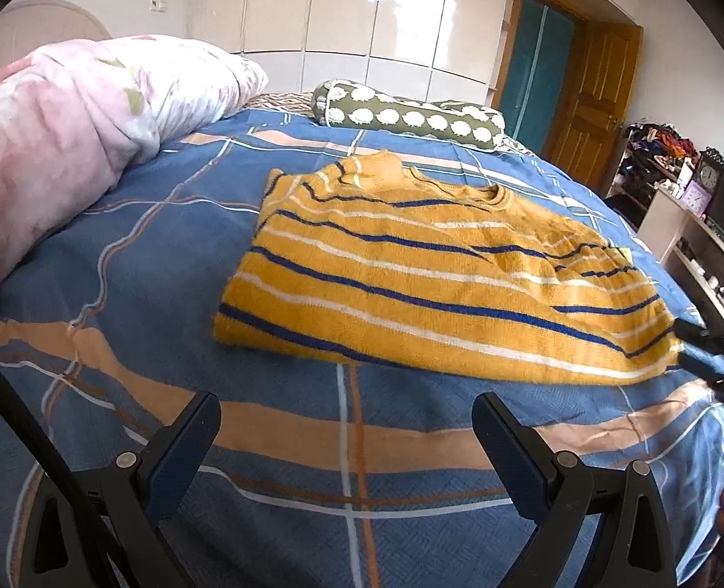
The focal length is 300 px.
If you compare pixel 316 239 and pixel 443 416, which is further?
pixel 316 239

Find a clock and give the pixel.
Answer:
[707,175]

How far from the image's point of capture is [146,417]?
104 mm

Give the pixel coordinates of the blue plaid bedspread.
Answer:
(300,468)

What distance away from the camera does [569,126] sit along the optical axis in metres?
2.181

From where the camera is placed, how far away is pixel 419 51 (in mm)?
1532

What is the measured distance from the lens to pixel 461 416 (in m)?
0.142

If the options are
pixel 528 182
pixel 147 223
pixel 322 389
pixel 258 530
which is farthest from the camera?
pixel 528 182

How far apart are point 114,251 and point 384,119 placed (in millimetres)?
518

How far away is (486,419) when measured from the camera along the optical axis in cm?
9.4

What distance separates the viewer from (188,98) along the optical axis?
0.364 metres

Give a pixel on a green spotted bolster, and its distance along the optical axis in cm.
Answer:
(409, 115), 52.5 cm

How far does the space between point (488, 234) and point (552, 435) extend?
0.483 ft

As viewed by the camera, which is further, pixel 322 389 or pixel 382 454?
pixel 322 389

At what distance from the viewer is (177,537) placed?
0.070 meters

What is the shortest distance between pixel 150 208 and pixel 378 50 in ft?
6.657

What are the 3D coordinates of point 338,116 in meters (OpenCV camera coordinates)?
(-0.042, -0.343, 0.514)

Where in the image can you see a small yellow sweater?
(424, 271)

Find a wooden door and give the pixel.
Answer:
(591,104)

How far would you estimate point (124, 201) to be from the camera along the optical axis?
25.2cm

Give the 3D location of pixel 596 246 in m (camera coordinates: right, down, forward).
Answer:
(0.254, -0.054, 0.253)

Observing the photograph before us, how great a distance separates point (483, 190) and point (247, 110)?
52.6 cm

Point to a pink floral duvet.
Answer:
(54, 132)
